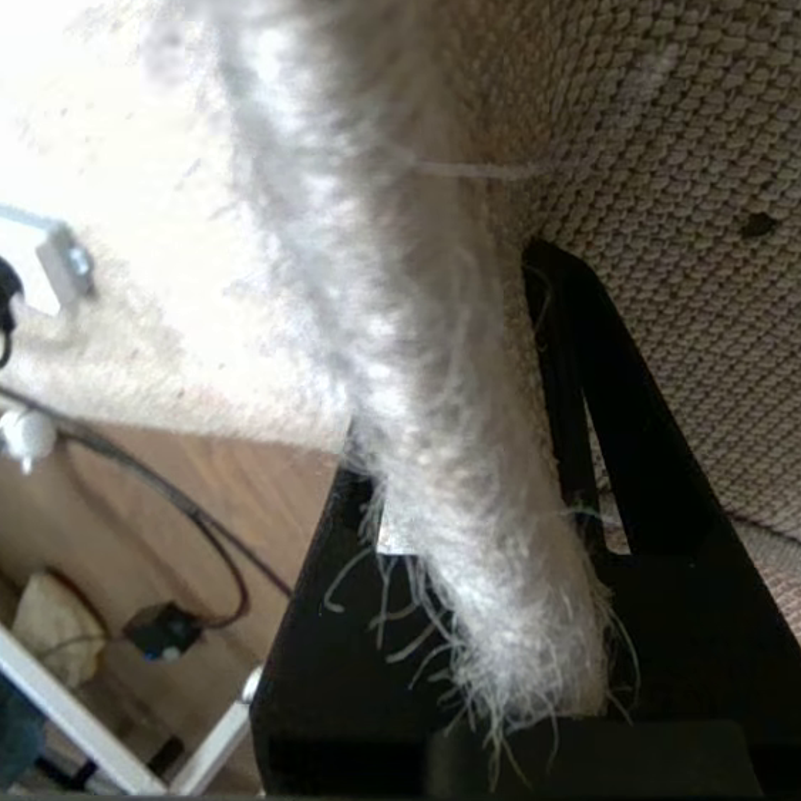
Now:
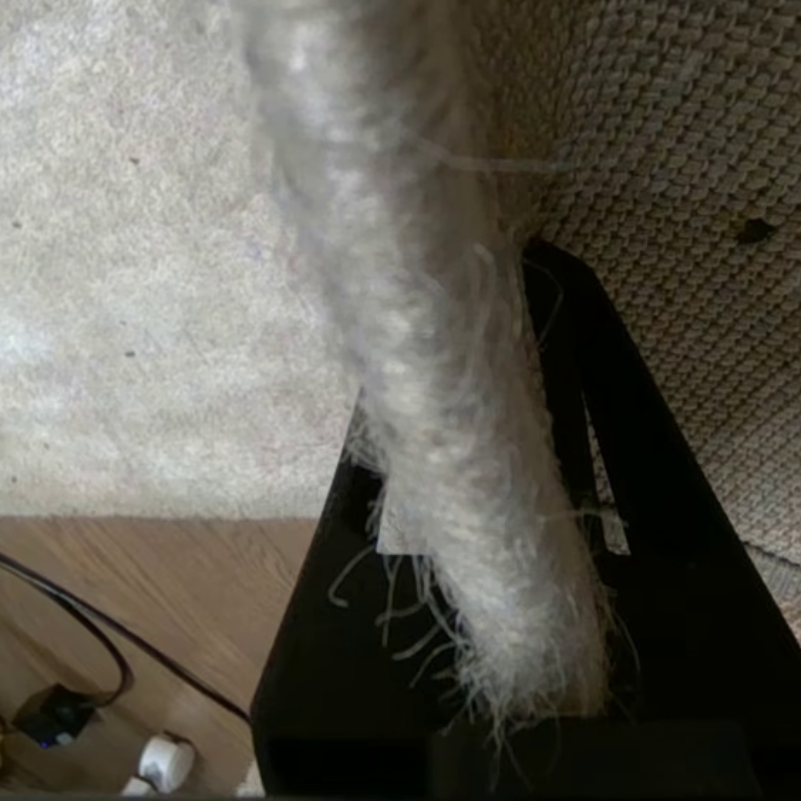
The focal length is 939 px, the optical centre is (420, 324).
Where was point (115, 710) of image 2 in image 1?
[224, 634]
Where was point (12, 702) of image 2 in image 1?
[122, 612]
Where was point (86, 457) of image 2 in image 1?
[259, 381]
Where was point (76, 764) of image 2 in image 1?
[166, 681]
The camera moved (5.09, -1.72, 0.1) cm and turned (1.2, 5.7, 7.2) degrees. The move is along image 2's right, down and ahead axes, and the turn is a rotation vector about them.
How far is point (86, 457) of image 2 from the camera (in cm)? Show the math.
Match in image 1: (259, 381)
Lens distortion: small
Corrected for the turn = (259, 381) rotated by (-1.2, -5.7, -7.2) degrees = (171, 428)
Parallax in x = 171 - 86 = 85 px
Pixels from centre = 171 - 420 = -249 px
Depth = (focal length * move right - pixels from centre * move ahead) / parallax = (939 * 5.09 - (-249) * 0.1) / 85 = (4779.51 - (-24.9)) / 85 = 4804.41 / 85 = 56.5 cm
